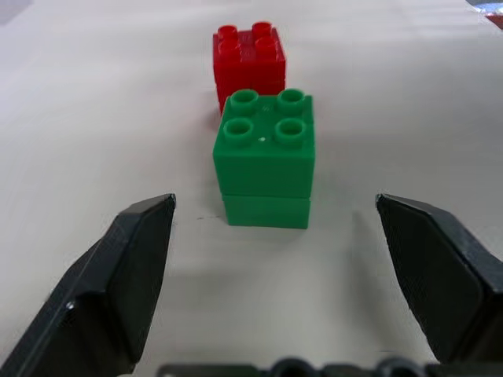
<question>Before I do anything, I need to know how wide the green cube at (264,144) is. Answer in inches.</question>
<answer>1.2in</answer>
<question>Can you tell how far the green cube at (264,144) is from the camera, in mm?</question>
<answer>92mm</answer>
